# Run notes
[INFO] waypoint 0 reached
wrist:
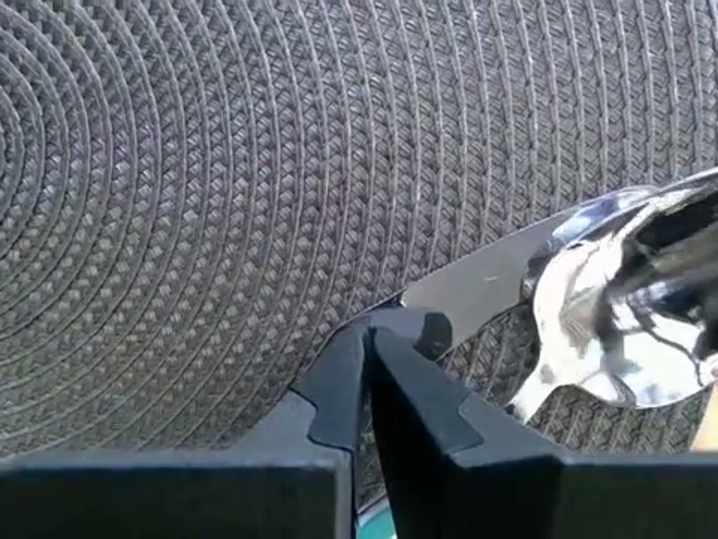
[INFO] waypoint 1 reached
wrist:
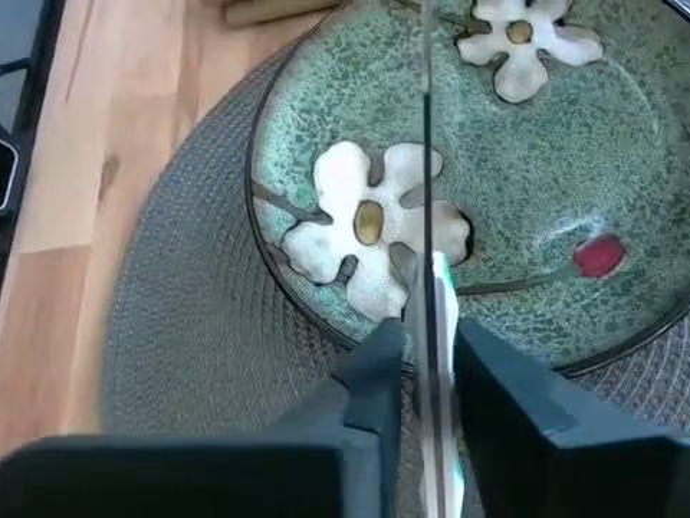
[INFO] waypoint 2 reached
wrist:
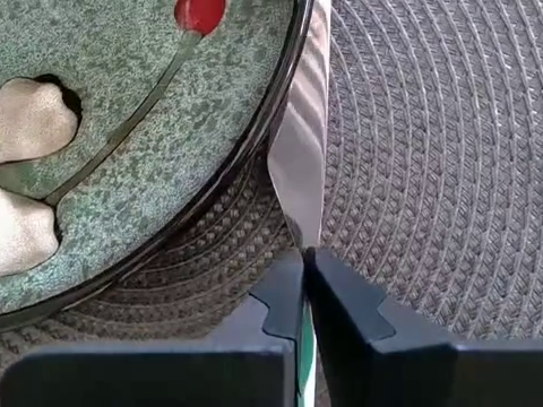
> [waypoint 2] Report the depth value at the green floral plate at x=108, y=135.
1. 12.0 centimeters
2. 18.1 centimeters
1
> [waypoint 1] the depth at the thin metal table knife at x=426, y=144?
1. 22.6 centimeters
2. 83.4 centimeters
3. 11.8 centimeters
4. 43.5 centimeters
1
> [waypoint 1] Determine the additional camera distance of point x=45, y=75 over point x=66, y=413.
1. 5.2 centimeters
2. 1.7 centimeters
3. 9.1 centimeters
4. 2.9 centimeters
3
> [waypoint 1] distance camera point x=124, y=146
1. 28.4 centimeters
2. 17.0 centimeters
1
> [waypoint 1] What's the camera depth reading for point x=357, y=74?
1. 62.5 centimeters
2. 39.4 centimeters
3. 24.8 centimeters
3
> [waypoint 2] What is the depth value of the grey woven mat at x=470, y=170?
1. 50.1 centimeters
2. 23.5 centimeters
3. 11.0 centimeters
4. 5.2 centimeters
3
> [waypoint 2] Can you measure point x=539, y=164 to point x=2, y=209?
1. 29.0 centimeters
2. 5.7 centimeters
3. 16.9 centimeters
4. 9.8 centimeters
3
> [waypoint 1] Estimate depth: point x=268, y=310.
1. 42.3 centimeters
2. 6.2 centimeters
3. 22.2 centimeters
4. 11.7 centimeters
3
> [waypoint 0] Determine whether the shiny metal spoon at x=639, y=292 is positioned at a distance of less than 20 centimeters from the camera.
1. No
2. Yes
2
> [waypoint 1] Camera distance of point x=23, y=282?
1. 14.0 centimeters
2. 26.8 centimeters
2
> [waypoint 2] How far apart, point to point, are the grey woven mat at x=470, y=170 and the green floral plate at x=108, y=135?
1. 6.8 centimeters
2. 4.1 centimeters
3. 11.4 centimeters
3
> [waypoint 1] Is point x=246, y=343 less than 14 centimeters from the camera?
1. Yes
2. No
2
